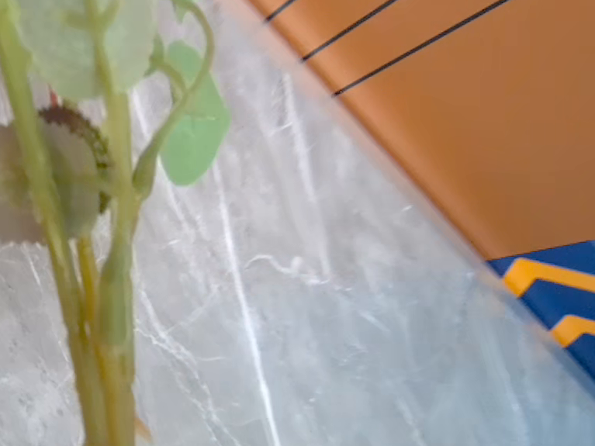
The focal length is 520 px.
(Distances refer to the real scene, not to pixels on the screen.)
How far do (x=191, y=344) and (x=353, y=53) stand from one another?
0.23 m

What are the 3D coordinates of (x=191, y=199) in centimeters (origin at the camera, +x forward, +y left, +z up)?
(26.2, 5.3, 1.1)

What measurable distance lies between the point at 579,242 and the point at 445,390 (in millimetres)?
167

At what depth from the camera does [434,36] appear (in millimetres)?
371

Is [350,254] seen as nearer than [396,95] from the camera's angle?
Yes

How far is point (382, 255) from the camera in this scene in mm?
374

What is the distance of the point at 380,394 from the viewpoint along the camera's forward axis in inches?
13.36

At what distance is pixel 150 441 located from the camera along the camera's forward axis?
21.3 cm

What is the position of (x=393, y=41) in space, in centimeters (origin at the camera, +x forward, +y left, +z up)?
(37.6, -5.3, 10.6)

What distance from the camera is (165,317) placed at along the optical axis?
0.23 meters

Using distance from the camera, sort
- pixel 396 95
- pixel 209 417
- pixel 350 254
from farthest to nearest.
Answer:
pixel 396 95
pixel 350 254
pixel 209 417

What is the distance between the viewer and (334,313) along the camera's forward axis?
1.066ft

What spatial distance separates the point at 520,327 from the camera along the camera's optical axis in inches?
19.38

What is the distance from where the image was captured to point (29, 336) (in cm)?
18.1

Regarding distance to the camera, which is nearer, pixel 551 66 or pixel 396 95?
pixel 551 66

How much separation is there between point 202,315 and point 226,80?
0.13 m

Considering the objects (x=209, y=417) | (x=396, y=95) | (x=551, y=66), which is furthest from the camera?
(x=396, y=95)

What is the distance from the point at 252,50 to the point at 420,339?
0.20m

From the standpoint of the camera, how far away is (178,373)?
0.23 meters

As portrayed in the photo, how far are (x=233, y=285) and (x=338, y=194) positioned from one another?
11.1 cm

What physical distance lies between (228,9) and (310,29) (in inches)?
2.97

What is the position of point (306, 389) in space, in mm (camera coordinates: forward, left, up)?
(293, -3, -84)

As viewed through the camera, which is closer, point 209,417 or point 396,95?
point 209,417
